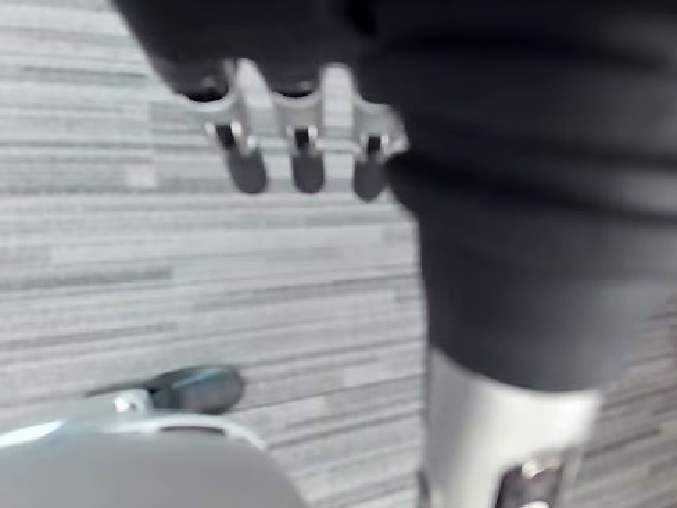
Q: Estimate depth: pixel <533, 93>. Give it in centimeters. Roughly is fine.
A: ~4cm.
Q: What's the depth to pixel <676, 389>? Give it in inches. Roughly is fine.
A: ~32in.
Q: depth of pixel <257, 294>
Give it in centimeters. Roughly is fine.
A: ~62cm.
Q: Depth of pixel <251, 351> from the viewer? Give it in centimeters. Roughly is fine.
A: ~60cm.
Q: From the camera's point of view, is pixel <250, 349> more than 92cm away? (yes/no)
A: No.
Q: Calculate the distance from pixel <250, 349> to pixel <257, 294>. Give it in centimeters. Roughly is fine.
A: ~8cm.
